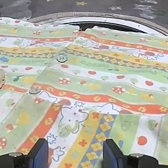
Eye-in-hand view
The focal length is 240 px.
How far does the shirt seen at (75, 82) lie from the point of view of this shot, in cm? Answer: approx. 27.1 centimetres
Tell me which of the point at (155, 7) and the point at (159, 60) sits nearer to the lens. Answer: the point at (159, 60)
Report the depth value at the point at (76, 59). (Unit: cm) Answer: approx. 30.8 centimetres
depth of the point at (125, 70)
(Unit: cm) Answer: approx. 29.0 centimetres
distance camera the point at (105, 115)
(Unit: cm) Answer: approx. 20.6 centimetres
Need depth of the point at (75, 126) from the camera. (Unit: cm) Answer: approx. 20.4 centimetres
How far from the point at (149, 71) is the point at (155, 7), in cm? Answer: approx. 24.2 centimetres
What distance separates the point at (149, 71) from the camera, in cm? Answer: approx. 28.0 centimetres
